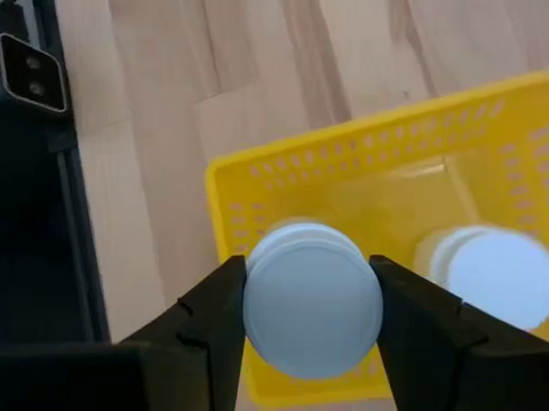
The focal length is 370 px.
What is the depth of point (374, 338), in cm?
9.5
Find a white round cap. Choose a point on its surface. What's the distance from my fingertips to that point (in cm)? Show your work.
Where the fingertips would meet: at (305, 269), depth ~ 10.9 cm
White round cap: at (311, 304), depth ~ 9.7 cm
Ahead = object depth - fingertip depth = 9.7 - 10.9 = -1.2 cm
Right of the fingertips ~ 0.1 cm
Down from the fingertips ~ 0.7 cm
Straight-line distance = sqrt(ahead**2 + right**2 + down**2) = sqrt((-1.2)**2 + 0.1**2 + 0.7**2) = 1.4 cm
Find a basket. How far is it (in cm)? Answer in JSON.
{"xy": [475, 158], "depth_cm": 19.6}
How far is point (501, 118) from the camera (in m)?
0.168
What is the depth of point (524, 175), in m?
0.179
